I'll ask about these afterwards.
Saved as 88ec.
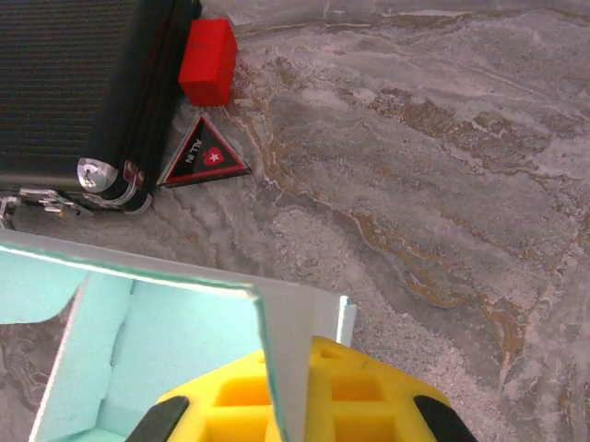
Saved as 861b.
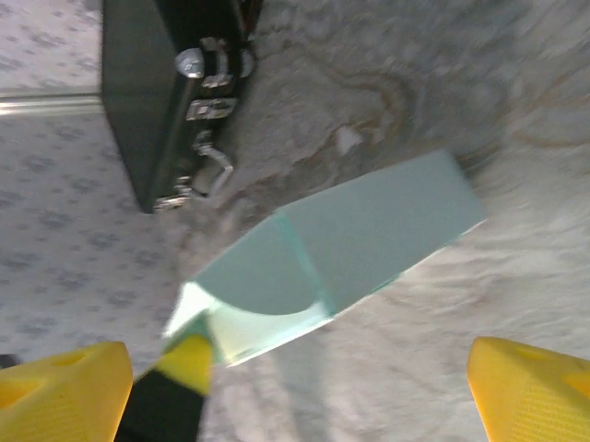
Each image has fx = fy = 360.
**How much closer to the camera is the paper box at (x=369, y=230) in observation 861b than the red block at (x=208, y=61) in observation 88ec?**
13 centimeters

